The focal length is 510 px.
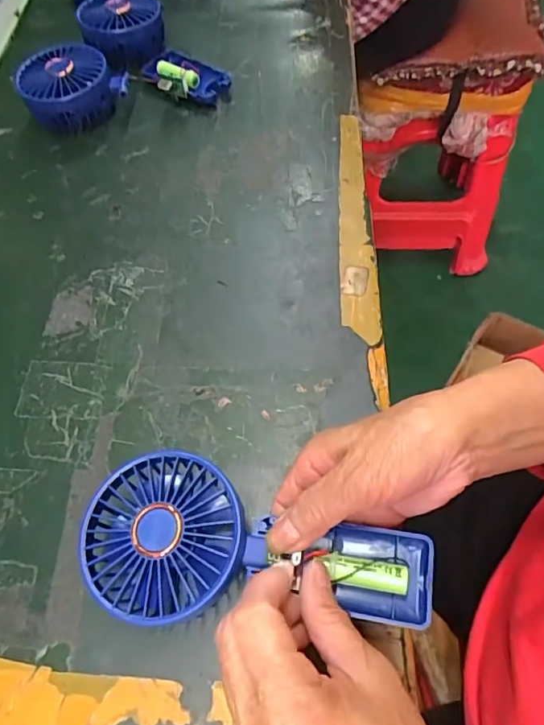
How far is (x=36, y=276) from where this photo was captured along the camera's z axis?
41.7 centimetres

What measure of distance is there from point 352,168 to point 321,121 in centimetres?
7.5

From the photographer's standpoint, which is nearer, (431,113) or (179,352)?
(179,352)

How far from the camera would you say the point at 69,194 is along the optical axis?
45.5 cm

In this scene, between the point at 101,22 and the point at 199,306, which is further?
the point at 101,22

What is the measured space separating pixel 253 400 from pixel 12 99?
42.0 centimetres

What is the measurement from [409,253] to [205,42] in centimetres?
76.2

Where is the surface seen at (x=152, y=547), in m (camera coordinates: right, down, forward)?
(-0.063, 0.097, 0.268)

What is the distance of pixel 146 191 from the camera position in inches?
17.72

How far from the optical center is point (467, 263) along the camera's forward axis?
1.202 metres

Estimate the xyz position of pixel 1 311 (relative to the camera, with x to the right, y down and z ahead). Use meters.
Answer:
(-0.215, -0.040, 0.404)

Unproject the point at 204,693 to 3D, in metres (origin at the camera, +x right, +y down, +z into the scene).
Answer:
(-0.036, 0.174, 0.271)

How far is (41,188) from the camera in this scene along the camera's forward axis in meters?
0.460

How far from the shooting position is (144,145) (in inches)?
18.73

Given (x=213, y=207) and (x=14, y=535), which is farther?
(x=213, y=207)

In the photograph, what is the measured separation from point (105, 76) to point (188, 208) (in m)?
0.166

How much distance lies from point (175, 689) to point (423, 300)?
3.662 feet

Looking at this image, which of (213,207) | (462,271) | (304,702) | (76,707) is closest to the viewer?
(304,702)

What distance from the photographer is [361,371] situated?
1.166 feet

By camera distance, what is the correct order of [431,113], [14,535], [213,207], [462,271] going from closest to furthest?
[14,535], [213,207], [431,113], [462,271]

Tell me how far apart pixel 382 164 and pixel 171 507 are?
36.60 inches

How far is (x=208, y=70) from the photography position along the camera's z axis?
50.0 centimetres

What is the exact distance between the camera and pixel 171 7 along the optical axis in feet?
1.850
